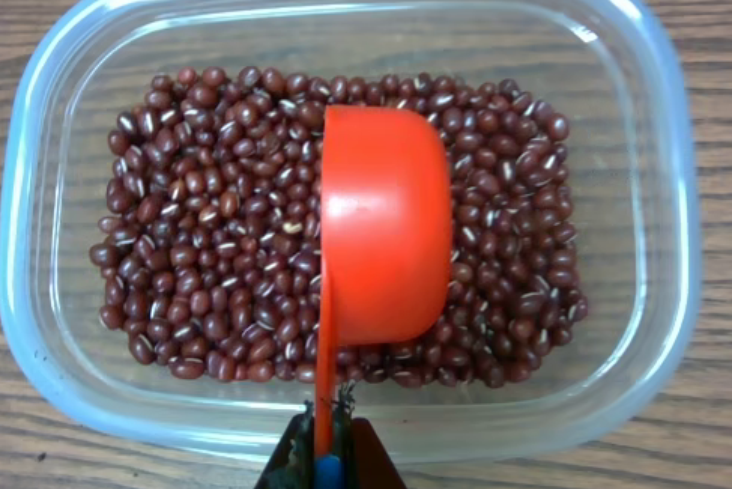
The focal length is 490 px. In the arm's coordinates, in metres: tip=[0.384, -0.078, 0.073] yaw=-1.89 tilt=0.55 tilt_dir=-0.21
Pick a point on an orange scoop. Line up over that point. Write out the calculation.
Orange scoop: pixel (385, 190)
Spot straight below the gripper: (359, 388)
Error right in the picture ≈ 0.009 m
Error up in the picture ≈ 0.049 m
Picture right, in the arm's axes = (cos(yaw), sin(yaw)) = (cos(-1.89), sin(-1.89)) = (-0.314, -0.949)
Picture up, in the arm's axes = (-sin(yaw), cos(yaw)) = (0.949, -0.314)
Move = error right · picture right + error up · picture up = 0.009 · (-0.314, -0.949) + 0.049 · (0.949, -0.314) = (0.044, -0.024) m
Goal = tip + move = (0.384, -0.078) + (0.044, -0.024) = (0.428, -0.102) m
Distance to move = √(0.044² + (-0.024)²) = 0.050 m
Lined up to begin with (within 0.02 m)? 0.050 ≥ 0.02, so no
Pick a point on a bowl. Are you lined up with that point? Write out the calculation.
Bowl: pixel (579, 44)
Spot straight below the gripper: (359, 388)
Error right in the picture ≈ 0.082 m
Error up in the picture ≈ 0.126 m
Picture right, in the arm's axes = (cos(yaw), sin(yaw)) = (cos(-1.89), sin(-1.89)) = (-0.314, -0.949)
Picture up, in the arm's axes = (-sin(yaw), cos(yaw)) = (0.949, -0.314)
Move = error right · picture right + error up · picture up = 0.082 · (-0.314, -0.949) + 0.126 · (0.949, -0.314) = (0.094, -0.117) m
Goal = tip + move = (0.384, -0.078) + (0.094, -0.117) = (0.478, -0.195) m
Distance to move = √(0.094² + (-0.117)²) = 0.150 m
Lined up (within 0.02 m)? 0.150 ≥ 0.02, so no
